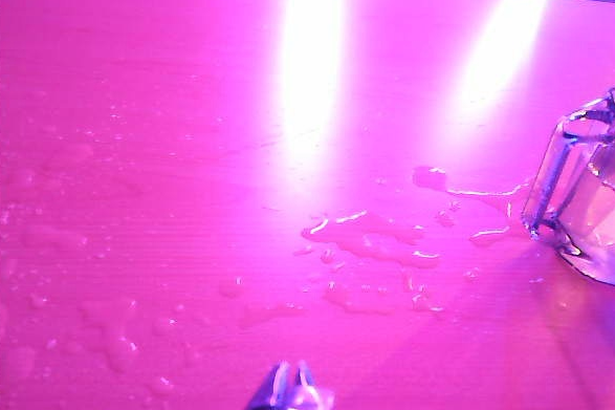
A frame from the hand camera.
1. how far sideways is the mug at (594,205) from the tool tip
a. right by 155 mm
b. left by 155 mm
a.
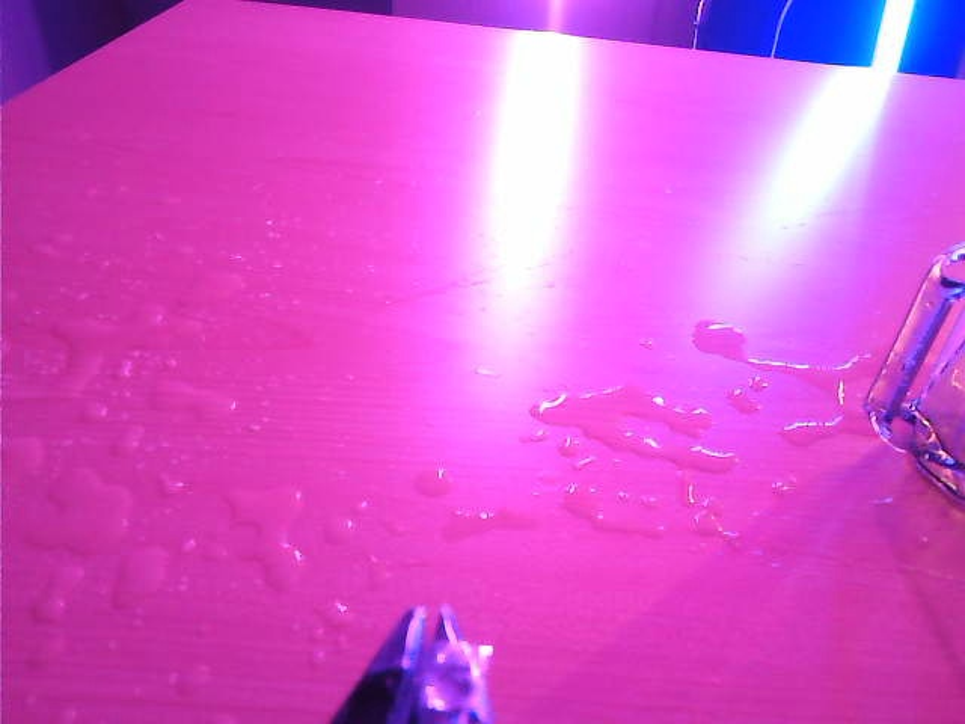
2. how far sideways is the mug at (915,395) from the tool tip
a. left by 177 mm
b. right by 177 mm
b.
